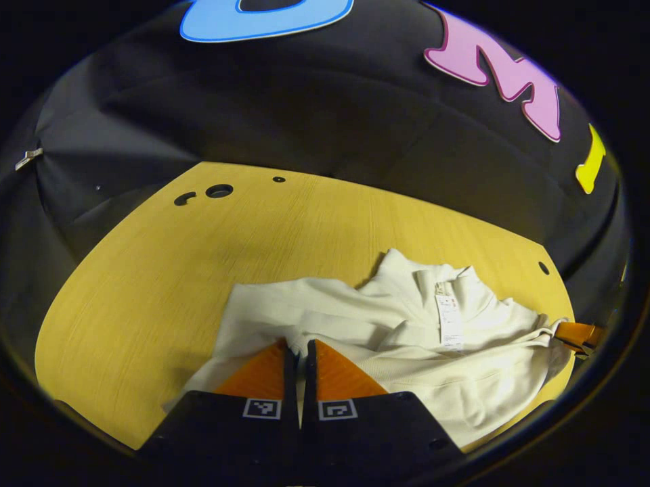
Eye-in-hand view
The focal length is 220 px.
Query: Point to the garment, then give the depth in centimetres.
Result: (399, 331), 18 cm
Query: Distance of point (298, 197) from the lens, in centimetres? No need to be exact. Reply in plain English.
Result: The distance between the lens and point (298, 197) is 38 cm.
Query: Find the distance between point (213, 276) and the camera. Measure in centimetres. No need to be exact. Reply in plain English.
Result: From the lens, point (213, 276) is about 22 cm away.
